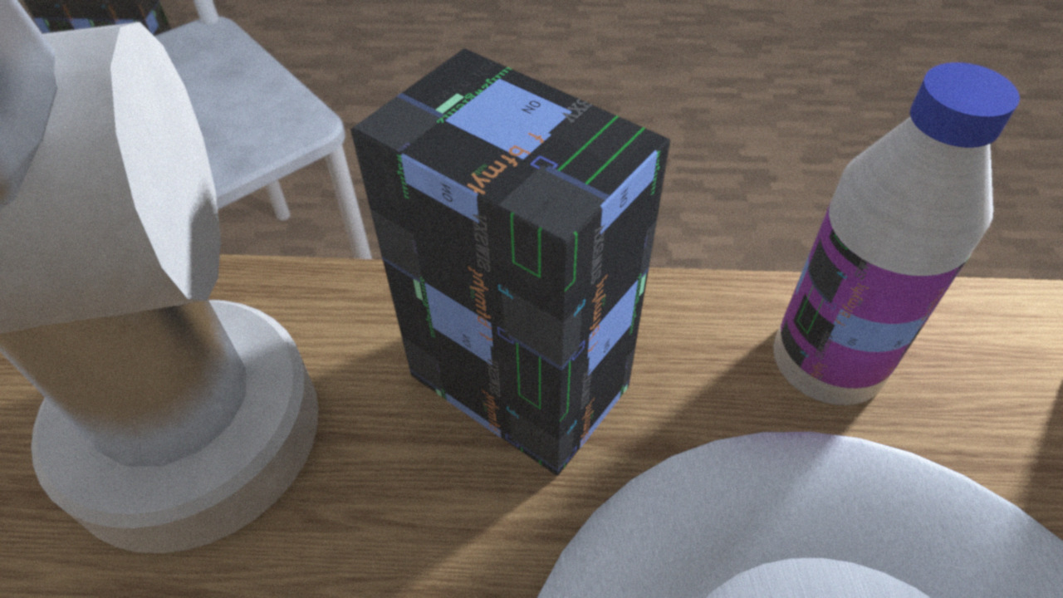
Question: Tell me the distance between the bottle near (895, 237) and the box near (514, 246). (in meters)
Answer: 0.145 meters

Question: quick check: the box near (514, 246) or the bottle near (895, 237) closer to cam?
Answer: the box

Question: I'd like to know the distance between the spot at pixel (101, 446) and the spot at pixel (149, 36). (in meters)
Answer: 0.162 meters

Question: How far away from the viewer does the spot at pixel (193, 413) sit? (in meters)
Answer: 0.297 meters

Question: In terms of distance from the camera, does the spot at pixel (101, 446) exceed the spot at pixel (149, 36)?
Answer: yes

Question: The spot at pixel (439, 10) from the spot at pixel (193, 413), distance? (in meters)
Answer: 2.027 meters

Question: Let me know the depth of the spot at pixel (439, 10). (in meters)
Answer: 2.128 meters

